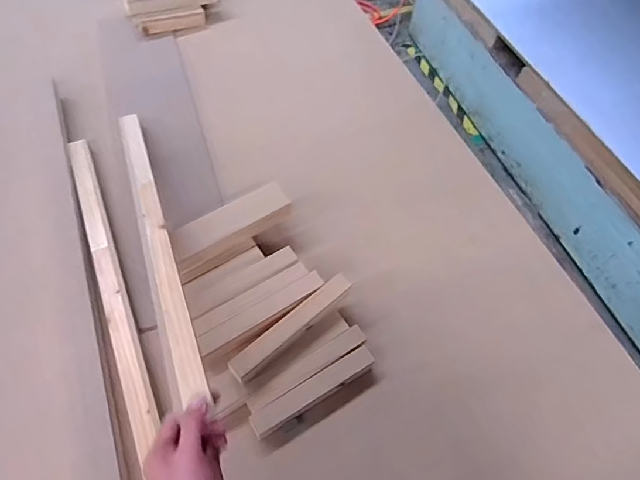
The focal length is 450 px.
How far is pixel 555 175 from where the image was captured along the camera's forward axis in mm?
1670

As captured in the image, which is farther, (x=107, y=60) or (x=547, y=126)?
(x=547, y=126)

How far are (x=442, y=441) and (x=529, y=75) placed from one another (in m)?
1.48

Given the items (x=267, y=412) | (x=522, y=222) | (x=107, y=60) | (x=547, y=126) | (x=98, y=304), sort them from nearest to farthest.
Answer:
(x=267, y=412) → (x=98, y=304) → (x=522, y=222) → (x=107, y=60) → (x=547, y=126)

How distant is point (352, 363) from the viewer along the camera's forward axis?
72.4cm

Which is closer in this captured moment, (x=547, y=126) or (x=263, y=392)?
(x=263, y=392)

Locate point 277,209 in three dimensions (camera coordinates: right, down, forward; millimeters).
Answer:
(-76, -55, 816)

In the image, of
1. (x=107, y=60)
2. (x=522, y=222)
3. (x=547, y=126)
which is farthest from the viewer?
(x=547, y=126)

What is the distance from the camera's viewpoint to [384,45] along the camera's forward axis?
1199 millimetres

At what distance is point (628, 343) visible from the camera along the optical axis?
1537 mm

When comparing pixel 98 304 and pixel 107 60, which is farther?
pixel 107 60

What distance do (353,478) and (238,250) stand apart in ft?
1.34

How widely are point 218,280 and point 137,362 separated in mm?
178

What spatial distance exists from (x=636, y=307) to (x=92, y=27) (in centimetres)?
182.2

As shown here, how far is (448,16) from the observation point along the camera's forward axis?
2039 mm

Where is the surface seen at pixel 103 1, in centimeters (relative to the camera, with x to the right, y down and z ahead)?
(-57.8, -63.8, 120.8)

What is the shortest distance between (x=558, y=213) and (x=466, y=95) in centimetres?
73.0

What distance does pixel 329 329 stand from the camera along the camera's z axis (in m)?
0.74

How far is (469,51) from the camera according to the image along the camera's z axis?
1987 millimetres

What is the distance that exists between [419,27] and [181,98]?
167.0 cm

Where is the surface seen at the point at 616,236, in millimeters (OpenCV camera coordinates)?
(988, -10, 1504)

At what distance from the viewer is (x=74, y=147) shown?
938 millimetres

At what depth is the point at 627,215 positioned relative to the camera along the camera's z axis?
4.732 ft
